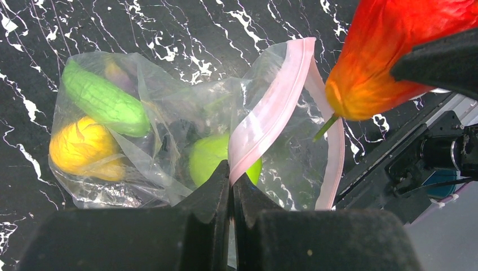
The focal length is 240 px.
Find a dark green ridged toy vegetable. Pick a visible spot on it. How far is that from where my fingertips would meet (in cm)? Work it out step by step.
Where the fingertips would meet: at (230, 167), depth ≈ 14.9 cm
Dark green ridged toy vegetable: at (106, 104), depth ≈ 26.2 cm
Forward = object depth − fingertip depth = 26.2 − 14.9 = 11.3 cm
Right of the fingertips ≈ -13.6 cm
Down from the fingertips ≈ -5.4 cm
Straight-line distance = √(forward² + right² + down²) = √(11.3² + (-13.6)² + (-5.4)²) = 18.5 cm
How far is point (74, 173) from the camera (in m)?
0.276
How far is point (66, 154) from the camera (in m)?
0.255
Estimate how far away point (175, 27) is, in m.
0.357
